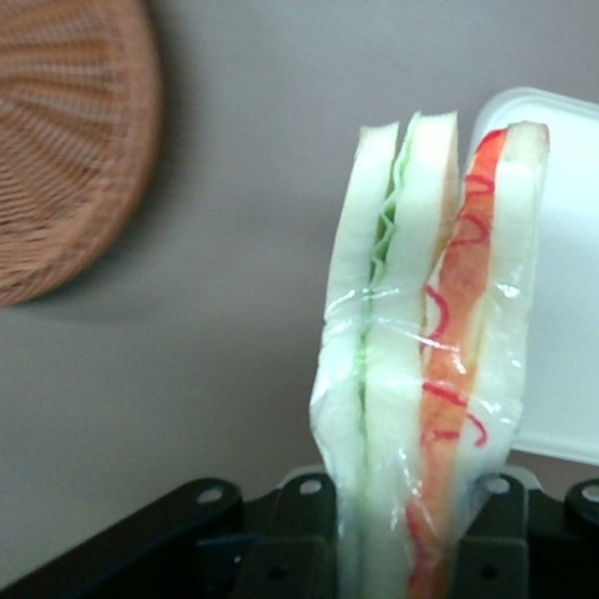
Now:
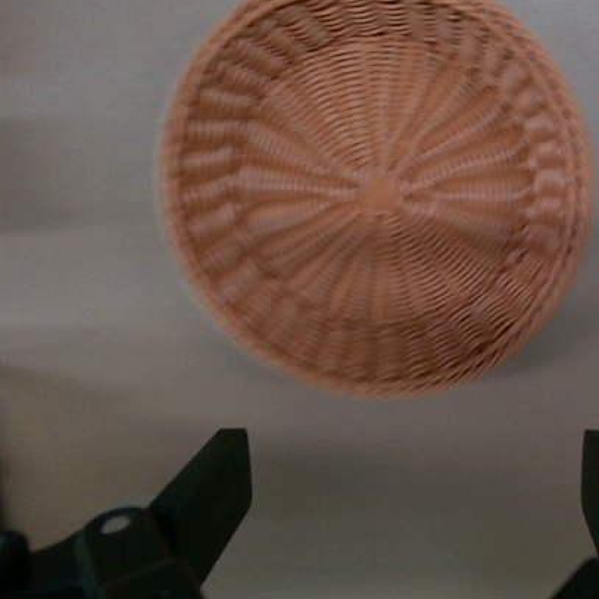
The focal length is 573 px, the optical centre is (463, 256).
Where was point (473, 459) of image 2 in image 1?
[39, 404]
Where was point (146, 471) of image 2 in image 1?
out of view
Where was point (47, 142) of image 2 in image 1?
out of view
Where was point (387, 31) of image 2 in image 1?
out of view
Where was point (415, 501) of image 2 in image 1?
out of view
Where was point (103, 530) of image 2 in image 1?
on the gripper
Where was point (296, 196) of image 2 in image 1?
out of view
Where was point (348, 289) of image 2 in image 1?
out of view
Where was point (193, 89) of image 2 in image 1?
out of view
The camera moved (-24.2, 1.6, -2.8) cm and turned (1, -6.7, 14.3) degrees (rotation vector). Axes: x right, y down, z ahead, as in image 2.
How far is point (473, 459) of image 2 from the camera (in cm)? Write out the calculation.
Same point in image 1: (39, 404)
Lens distortion: small
Without the rotation = (39, 404) rotated by (-1, 6.7, -14.3) degrees = (178, 490)
Parallax in x = 178 - 473 = -295 px
Pixels from centre = 178 - 463 = -285 px
Depth = (focal length × move right - pixels from centre × move ahead) / parallax = (573 × (-24.2) - (-285) × (-2.8)) / (-295) = (-13866.6 - 798) / (-295) = -14664.6 / (-295) = 49.7 cm
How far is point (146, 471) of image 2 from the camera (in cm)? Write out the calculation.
Same point in image 1: out of view, so can't triangulate
Estimated depth ≈ 49.6 cm
